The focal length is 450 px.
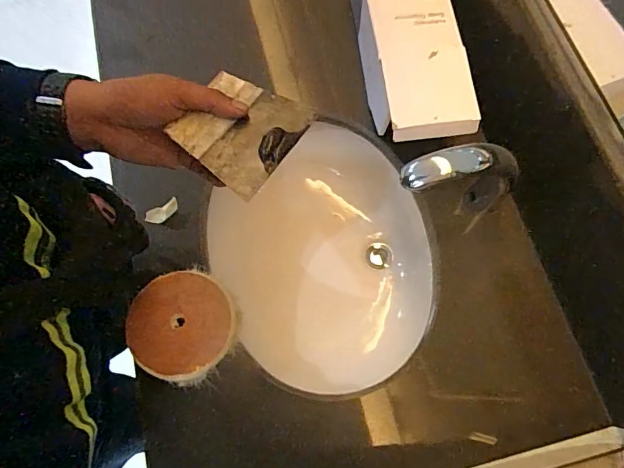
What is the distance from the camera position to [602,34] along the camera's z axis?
0.639 metres

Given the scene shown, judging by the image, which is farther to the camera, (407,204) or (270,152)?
(407,204)

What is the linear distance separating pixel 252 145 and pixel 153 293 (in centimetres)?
28.6

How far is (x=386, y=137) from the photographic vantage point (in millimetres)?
702

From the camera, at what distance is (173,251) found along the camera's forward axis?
0.672 metres

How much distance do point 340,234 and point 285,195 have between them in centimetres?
12.8

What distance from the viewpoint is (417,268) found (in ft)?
2.776

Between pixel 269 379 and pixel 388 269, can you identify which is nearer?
pixel 269 379

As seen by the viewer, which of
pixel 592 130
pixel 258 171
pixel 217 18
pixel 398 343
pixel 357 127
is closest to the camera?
pixel 258 171

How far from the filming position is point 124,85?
0.365 meters

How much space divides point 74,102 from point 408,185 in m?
0.359

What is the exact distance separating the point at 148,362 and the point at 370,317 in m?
0.406

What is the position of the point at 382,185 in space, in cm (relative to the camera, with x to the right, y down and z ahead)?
(13.2, -9.1, 84.0)

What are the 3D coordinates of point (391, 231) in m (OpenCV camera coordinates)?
(0.154, -0.005, 0.864)

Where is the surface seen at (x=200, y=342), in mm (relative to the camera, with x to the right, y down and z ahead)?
(-138, 135, 556)

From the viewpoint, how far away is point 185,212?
67.5 centimetres

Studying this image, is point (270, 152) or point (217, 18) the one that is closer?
point (270, 152)

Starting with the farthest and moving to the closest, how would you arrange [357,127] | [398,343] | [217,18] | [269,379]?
[217,18] → [398,343] → [357,127] → [269,379]

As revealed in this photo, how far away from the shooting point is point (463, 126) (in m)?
0.605

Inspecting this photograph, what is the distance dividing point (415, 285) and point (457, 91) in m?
0.372

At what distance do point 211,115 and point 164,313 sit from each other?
0.288m

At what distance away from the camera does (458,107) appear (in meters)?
0.602

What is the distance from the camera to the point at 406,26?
2.121ft
